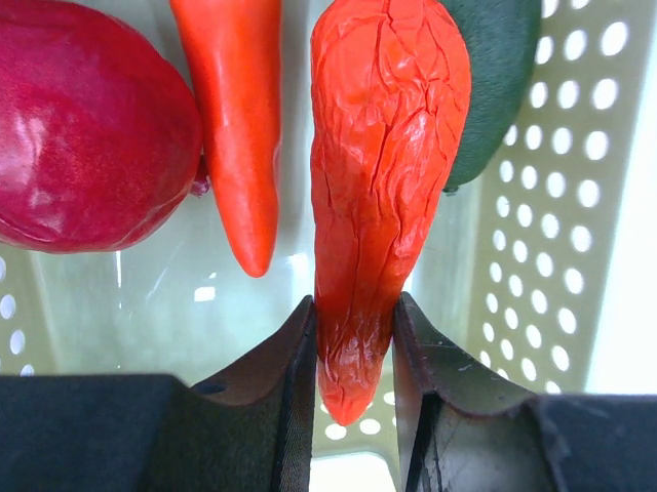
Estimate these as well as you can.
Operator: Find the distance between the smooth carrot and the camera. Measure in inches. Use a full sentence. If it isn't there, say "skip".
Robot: Seen from the camera, the smooth carrot lies at a depth of 6 inches.
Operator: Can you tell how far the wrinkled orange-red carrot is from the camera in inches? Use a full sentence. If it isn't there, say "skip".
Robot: The wrinkled orange-red carrot lies at roughly 4 inches from the camera.
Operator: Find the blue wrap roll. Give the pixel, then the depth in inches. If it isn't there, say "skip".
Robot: skip
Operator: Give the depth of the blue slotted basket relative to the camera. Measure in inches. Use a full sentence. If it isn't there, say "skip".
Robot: skip
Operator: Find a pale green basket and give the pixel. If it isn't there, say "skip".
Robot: (552,205)
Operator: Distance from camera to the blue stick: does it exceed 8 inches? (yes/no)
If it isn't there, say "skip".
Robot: skip
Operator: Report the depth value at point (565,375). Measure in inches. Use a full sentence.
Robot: The scene depth at point (565,375) is 6 inches.
